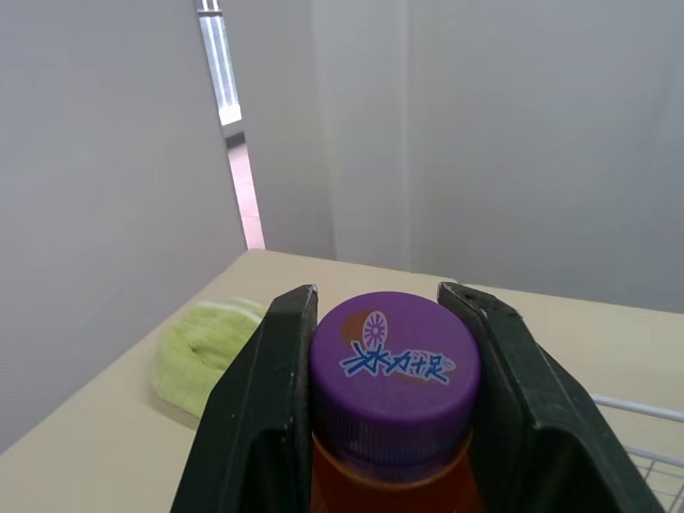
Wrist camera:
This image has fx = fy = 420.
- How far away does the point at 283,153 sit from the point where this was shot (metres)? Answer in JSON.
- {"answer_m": 0.824}
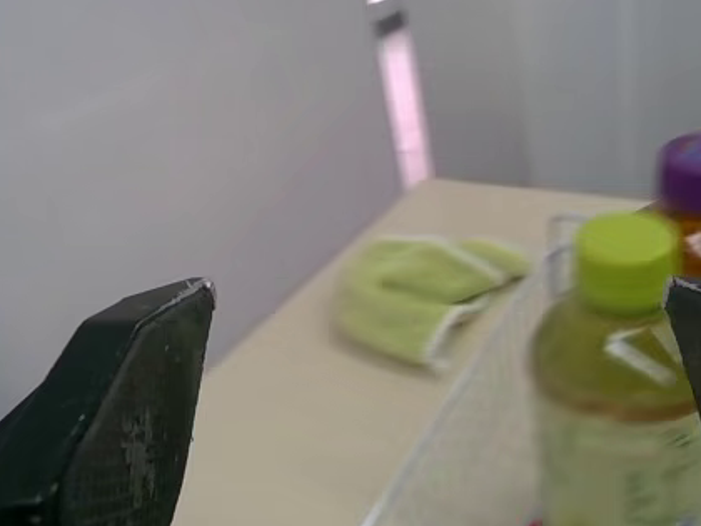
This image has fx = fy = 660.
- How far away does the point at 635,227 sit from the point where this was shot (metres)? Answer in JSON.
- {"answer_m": 0.199}
